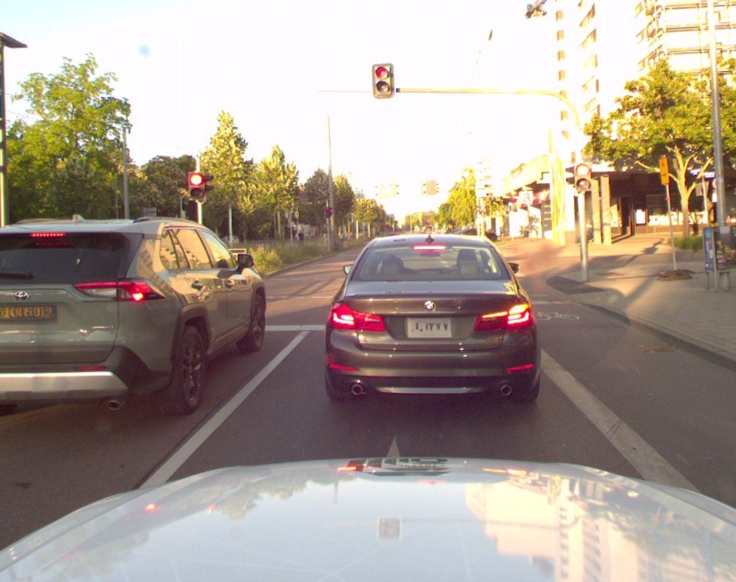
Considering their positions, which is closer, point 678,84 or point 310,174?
point 678,84

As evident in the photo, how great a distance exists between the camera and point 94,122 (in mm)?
64810

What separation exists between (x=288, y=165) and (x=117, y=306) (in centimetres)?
3126

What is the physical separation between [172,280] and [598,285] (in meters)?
11.7

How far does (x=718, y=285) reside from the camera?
39.0ft

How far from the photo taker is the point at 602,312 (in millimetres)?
10763

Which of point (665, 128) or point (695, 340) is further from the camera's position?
point (665, 128)

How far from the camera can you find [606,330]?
349 inches

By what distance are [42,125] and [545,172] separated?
2159 inches

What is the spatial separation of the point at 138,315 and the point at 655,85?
103ft

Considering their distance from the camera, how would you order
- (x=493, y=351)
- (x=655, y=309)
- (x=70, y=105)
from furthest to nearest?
(x=70, y=105), (x=655, y=309), (x=493, y=351)

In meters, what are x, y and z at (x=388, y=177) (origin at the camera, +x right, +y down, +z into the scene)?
(2.51, -13.88, 74.53)

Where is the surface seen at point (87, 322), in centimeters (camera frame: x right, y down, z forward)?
(-200, 20, 452)

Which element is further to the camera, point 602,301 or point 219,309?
point 602,301

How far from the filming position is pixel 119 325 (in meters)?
4.56

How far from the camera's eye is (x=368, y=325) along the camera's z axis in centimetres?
480

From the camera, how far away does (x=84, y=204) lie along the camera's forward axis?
36489 millimetres

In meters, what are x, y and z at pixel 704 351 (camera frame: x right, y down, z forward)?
(3.89, 0.67, 7.10)

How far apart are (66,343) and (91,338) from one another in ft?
0.56

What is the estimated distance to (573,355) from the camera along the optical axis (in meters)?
7.32

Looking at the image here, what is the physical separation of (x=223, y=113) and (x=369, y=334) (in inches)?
934

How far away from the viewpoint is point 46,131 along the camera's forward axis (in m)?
62.2

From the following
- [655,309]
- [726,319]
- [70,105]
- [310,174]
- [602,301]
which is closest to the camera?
[726,319]
